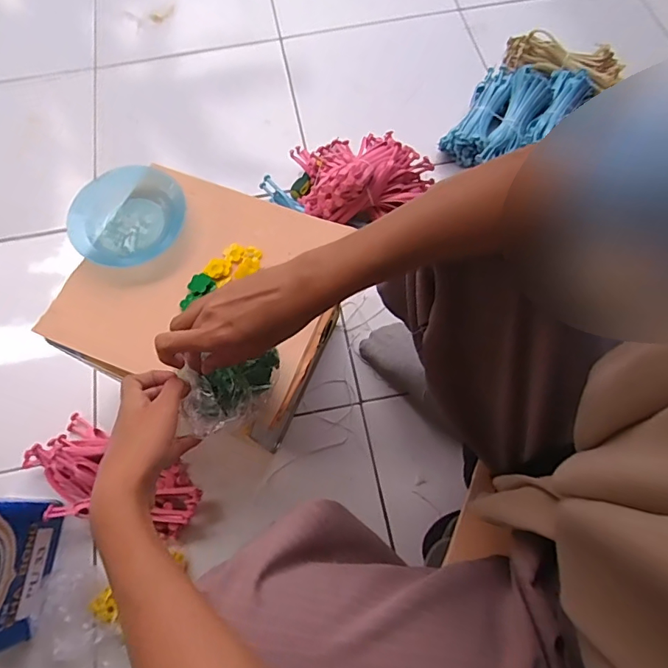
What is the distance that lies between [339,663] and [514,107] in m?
0.826

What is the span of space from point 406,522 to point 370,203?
0.477 meters

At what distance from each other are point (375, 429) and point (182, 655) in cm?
47.8

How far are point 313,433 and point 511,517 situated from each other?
340 millimetres

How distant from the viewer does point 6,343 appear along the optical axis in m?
0.761

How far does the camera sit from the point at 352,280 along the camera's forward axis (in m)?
0.350

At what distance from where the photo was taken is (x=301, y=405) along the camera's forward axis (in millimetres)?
709

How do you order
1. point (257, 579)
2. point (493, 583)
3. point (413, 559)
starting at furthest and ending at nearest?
1. point (413, 559)
2. point (493, 583)
3. point (257, 579)

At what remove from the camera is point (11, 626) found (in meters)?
0.555

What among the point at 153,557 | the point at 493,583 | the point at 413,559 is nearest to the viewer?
the point at 153,557

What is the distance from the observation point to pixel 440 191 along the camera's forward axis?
33.2 centimetres

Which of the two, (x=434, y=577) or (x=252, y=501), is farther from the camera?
(x=252, y=501)

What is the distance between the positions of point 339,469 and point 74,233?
45.9cm

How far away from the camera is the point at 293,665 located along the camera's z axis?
0.277 meters

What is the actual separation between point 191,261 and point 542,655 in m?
0.467

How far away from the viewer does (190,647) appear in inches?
9.46

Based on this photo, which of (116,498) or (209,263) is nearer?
(116,498)

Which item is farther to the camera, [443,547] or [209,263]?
[443,547]

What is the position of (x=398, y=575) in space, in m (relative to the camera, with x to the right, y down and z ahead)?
(0.051, 0.194, 0.392)

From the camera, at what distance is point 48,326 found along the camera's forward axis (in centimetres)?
48.2

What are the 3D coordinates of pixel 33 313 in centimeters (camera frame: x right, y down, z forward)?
(-51.1, -3.6, 77.9)

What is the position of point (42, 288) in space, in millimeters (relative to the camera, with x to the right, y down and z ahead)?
(-499, -79, 783)

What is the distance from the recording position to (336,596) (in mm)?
321
